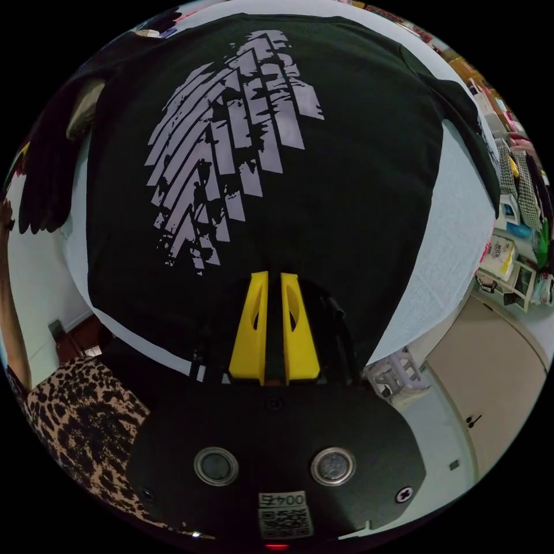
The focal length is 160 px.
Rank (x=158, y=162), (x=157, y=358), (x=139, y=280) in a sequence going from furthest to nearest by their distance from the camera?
(x=157, y=358), (x=139, y=280), (x=158, y=162)

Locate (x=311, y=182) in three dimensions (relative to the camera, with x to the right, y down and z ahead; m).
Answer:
(0.035, -0.098, 0.141)

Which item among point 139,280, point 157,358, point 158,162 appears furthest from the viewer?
point 157,358

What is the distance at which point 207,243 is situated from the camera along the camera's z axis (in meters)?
0.172

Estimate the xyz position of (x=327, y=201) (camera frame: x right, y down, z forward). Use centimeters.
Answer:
(5.2, -8.0, 14.6)

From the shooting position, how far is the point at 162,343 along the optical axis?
242 mm

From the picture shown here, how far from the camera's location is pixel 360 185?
0.446ft

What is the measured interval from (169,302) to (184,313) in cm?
3.0

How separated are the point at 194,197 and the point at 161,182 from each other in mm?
58

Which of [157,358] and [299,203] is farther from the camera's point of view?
[157,358]

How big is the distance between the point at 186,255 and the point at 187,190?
0.078 m

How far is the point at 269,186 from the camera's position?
5.71 inches

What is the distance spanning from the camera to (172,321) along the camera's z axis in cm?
21.9

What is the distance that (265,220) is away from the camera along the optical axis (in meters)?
0.158

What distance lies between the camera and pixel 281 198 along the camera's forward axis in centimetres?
14.9

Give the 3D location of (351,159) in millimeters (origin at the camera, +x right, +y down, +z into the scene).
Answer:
(77, -125, 127)

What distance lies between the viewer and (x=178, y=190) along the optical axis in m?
0.150

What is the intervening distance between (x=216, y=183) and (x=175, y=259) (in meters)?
0.107

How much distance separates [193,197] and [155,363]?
373mm

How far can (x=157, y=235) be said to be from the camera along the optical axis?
171mm

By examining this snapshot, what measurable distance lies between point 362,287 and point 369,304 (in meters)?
0.026

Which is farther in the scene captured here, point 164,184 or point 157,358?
point 157,358
